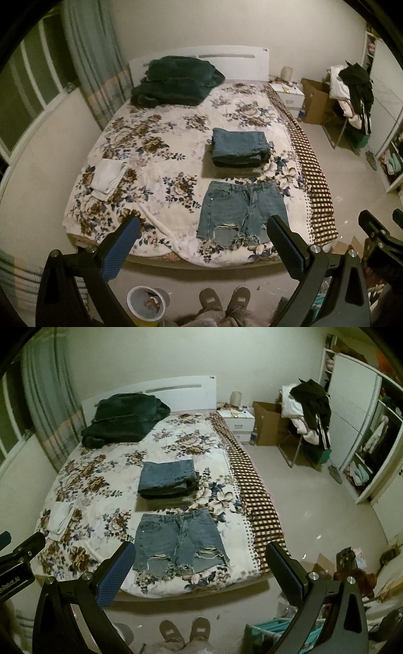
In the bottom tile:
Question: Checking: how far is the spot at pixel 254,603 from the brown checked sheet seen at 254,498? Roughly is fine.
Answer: Somewhere around 76 centimeters.

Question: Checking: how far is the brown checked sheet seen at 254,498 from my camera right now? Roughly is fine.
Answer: The brown checked sheet seen at 254,498 sits about 87 centimeters away.

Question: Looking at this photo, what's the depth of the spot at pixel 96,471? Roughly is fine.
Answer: Approximately 103 centimeters.

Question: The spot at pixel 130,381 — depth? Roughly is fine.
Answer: The depth is 144 centimeters.

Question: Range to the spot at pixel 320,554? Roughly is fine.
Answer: Roughly 92 centimeters from the viewpoint.

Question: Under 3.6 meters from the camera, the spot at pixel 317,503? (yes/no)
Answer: Yes

